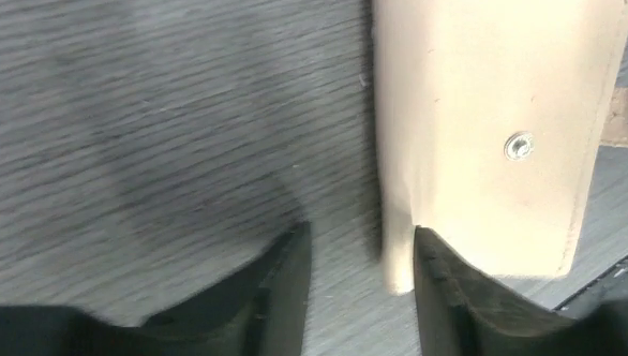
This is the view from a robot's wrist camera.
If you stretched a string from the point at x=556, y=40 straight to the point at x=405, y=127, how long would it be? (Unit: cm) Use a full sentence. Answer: The point at x=556, y=40 and the point at x=405, y=127 sit about 5.1 centimetres from each other.
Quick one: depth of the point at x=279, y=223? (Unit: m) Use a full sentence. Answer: The point at x=279, y=223 lies at roughly 0.147 metres from the camera.
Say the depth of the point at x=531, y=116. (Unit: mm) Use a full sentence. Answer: Relative to the camera, the point at x=531, y=116 sits at a depth of 138 millimetres.
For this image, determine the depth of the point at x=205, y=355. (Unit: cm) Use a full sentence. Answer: The point at x=205, y=355 has a depth from the camera of 6.3 centimetres.
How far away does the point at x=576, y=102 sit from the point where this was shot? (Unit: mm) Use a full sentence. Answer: The point at x=576, y=102 sits 136 millimetres from the camera.
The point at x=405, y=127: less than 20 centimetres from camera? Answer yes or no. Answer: yes
